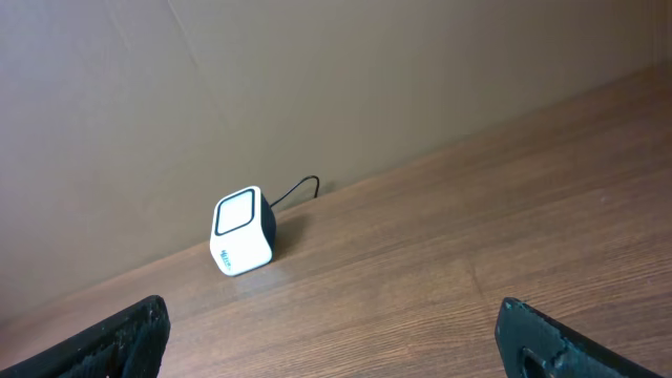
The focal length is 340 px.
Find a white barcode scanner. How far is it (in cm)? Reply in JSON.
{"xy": [244, 218], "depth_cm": 52.4}
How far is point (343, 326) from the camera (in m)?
0.346
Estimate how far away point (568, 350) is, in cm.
6.7
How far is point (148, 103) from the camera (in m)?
0.604
